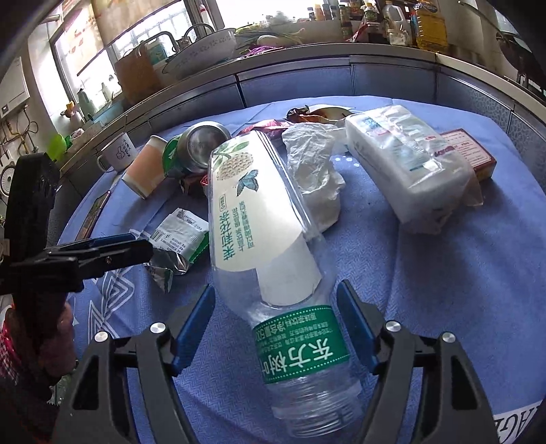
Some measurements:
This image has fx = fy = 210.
The distance between the camera and the crumpled white bag at (314,164) comes out to 17 cm.
The distance between the camera and point (443,142) comes out to 10 cm.
Comparing how far point (395,221) and point (221,217) are from the camera, the nearer is point (221,217).
Measured in 3D, the distance from the cloth at (426,273) to point (137,169) is 35 cm.
From the crumpled white bag at (314,164) to point (411,160) it is 8 cm.
